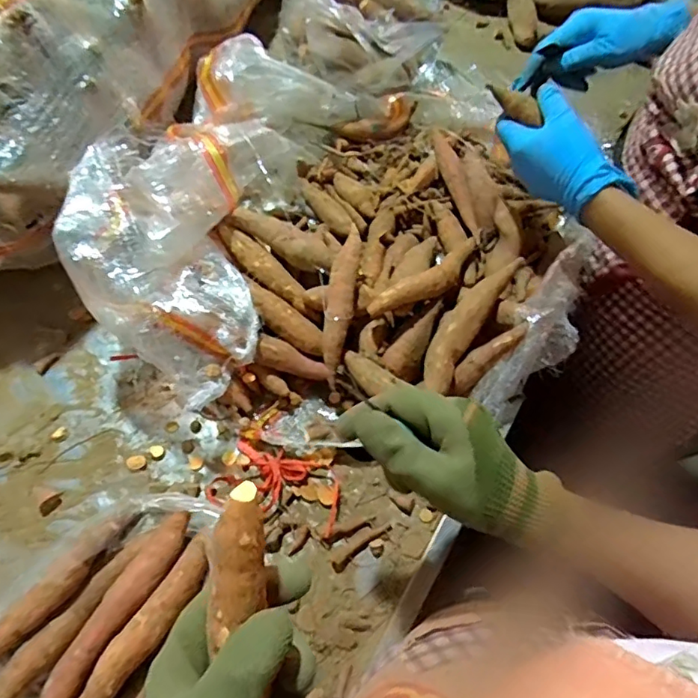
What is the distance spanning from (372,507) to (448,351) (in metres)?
0.171

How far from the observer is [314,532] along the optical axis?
0.509m

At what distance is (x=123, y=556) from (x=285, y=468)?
16.2cm

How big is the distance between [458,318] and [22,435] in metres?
0.457

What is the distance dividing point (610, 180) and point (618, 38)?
0.185m

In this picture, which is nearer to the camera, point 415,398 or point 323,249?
point 415,398

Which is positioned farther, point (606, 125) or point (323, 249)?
point (606, 125)

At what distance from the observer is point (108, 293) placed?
0.476m

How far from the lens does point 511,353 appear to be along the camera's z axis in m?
0.531

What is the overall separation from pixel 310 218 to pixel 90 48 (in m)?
0.284

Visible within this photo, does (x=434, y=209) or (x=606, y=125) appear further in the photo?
(x=606, y=125)

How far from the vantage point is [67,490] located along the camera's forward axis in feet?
1.705

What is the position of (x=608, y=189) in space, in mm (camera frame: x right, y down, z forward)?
(235, -144, 483)

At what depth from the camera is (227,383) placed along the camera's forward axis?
0.534 metres

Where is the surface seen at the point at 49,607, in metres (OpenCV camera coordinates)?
(-0.247, 0.213, 0.439)

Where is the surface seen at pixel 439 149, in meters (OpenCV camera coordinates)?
(0.111, -0.246, 0.659)

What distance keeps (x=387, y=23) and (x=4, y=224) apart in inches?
21.25

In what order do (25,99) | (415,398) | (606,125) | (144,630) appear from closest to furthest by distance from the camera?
(415,398) < (144,630) < (25,99) < (606,125)

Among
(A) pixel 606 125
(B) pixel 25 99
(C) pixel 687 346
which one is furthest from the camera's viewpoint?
(A) pixel 606 125

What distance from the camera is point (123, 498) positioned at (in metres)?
0.517

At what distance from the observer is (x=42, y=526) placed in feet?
1.671

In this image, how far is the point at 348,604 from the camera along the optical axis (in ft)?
1.585

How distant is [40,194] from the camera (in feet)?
1.654
